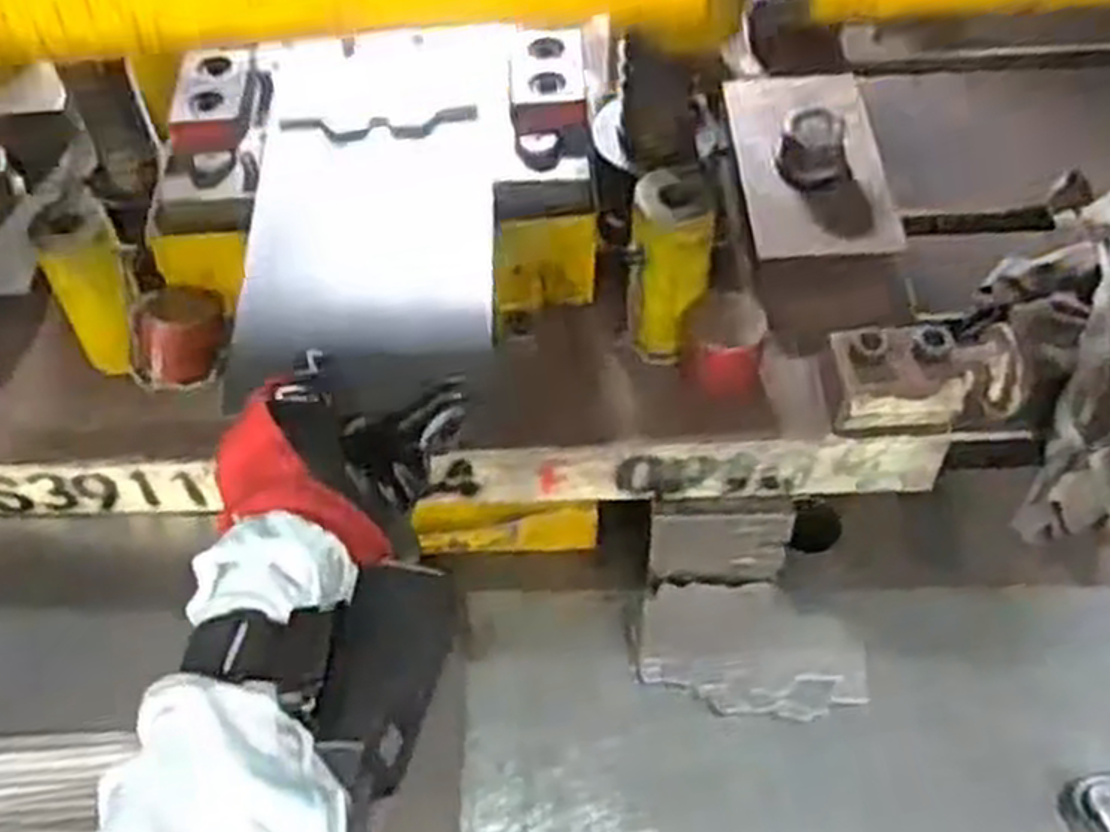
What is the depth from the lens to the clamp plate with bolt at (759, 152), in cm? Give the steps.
Edge pixels: (795, 78), (832, 257)
True span parallel to the image plane ≈ 10.3 cm
Span in the image = sqrt((832 - 795)^2 + (257 - 78)^2) = 183 px
Focal length ≈ 1180 px
Distance from the camera = focal length * true span / span in the image = 1180 * 10.3 / 183 = 66.4 cm
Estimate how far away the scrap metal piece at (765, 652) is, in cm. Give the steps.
Edge pixels: (635, 652), (865, 652)
True span parallel to the image plane ≈ 12.7 cm
Span in the image = 865 - 635 = 230 px
Distance from the camera = focal length * true span / span in the image = 1180 * 12.7 / 230 = 65.2 cm
